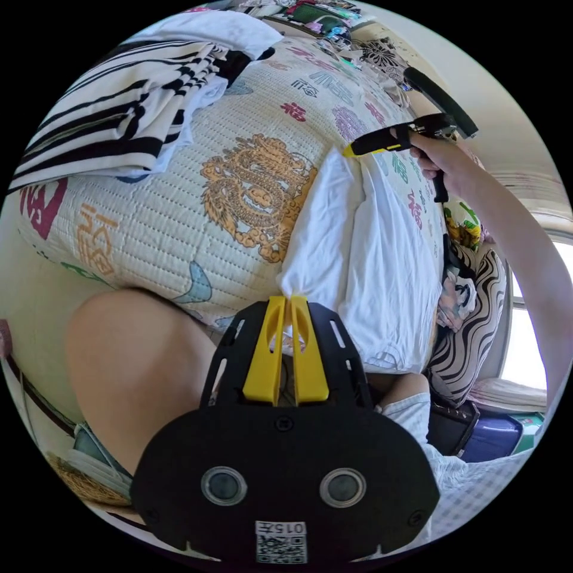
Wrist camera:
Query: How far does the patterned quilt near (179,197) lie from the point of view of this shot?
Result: 0.143 m
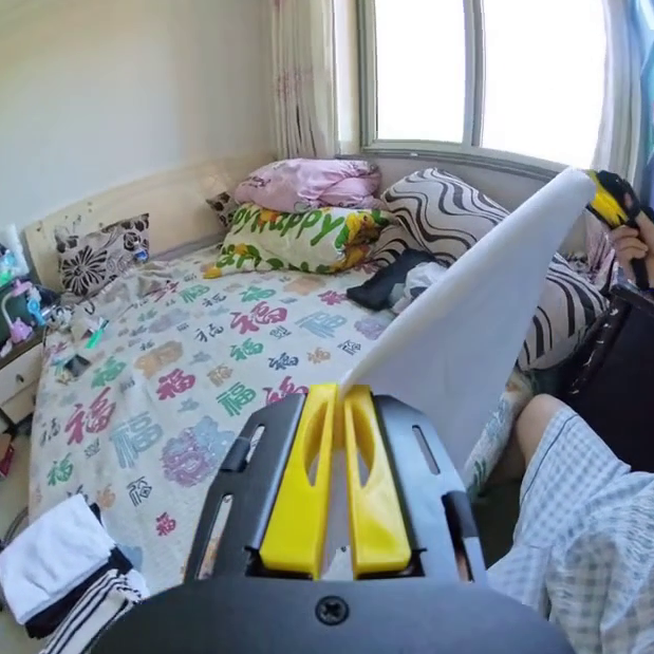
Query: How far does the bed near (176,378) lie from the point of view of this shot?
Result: 1.101 m
